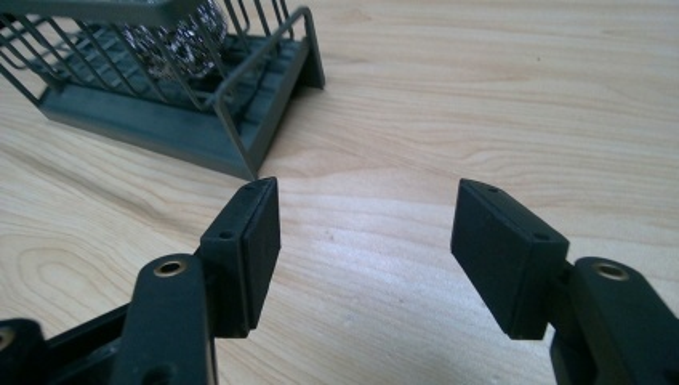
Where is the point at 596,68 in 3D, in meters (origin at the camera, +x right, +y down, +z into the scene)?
(0.162, -0.078, 0.217)

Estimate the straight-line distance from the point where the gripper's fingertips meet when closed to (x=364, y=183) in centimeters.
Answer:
8.2

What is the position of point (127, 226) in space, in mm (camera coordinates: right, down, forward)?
(-126, 21, 206)

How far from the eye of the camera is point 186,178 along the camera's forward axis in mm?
221

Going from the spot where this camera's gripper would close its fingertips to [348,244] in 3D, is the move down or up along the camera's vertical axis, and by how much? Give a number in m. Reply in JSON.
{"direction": "down", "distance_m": 0.019}

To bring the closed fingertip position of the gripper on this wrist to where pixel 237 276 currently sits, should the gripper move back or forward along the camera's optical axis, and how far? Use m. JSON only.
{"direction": "back", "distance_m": 0.040}

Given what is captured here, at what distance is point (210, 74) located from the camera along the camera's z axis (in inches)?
8.68

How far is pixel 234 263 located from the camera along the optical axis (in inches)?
2.80

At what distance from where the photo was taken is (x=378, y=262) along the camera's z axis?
0.163m

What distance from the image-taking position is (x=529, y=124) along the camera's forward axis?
19.8 centimetres

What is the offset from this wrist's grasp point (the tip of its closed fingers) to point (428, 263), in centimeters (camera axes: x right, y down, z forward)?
(3.2, 2.6, 4.6)

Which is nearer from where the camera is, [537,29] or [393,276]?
[393,276]

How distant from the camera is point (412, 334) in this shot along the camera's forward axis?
142 mm

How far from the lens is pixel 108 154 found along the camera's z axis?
25.2 cm

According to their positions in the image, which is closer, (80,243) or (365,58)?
(80,243)

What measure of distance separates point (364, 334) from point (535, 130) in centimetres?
14.5

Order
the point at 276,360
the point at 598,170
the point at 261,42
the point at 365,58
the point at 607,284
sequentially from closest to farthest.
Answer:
the point at 607,284
the point at 276,360
the point at 598,170
the point at 261,42
the point at 365,58

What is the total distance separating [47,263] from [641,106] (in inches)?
13.70

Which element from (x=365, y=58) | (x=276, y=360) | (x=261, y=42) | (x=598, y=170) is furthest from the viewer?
(x=365, y=58)

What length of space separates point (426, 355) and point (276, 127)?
0.166m

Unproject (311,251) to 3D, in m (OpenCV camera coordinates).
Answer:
(-0.014, 0.029, 0.173)

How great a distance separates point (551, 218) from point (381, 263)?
81 millimetres

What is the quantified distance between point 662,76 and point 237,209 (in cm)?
25.5

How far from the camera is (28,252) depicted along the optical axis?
208 mm

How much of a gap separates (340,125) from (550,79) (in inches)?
5.34

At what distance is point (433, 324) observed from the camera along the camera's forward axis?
0.143 meters

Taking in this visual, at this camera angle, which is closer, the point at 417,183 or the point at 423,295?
the point at 423,295
